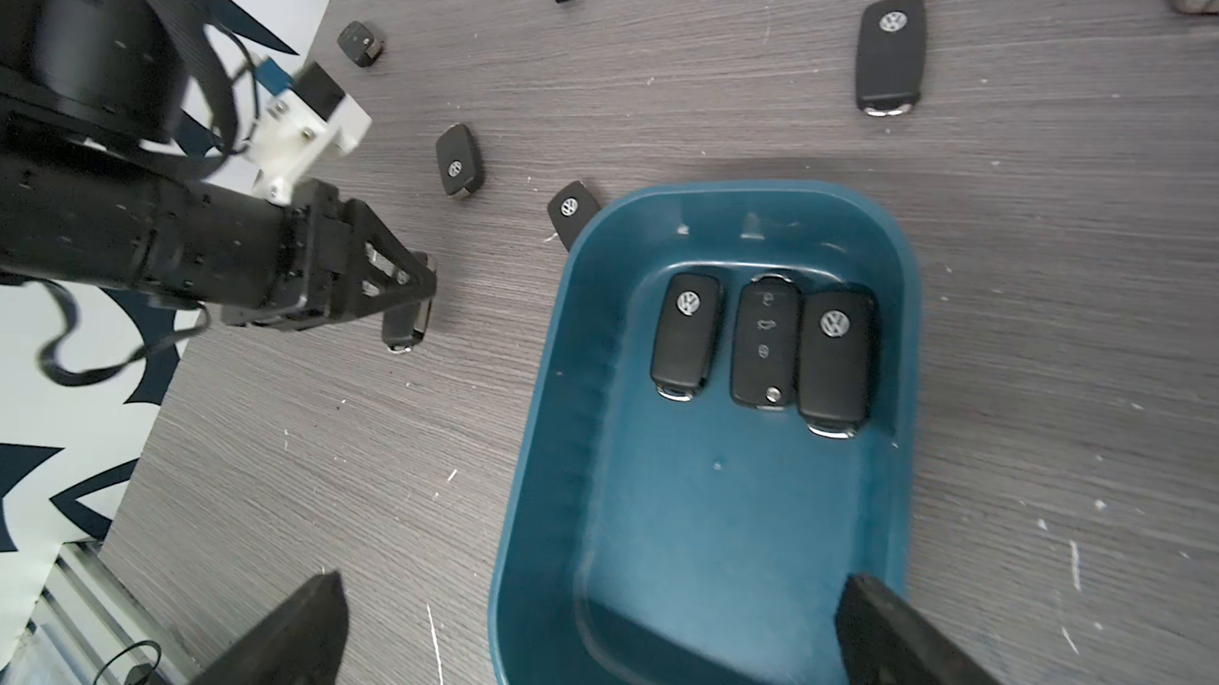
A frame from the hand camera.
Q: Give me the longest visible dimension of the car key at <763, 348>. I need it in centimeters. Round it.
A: Maybe 7 cm.
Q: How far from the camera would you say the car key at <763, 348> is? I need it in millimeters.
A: About 265 mm.
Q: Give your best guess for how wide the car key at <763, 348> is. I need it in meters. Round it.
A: Just about 0.03 m.
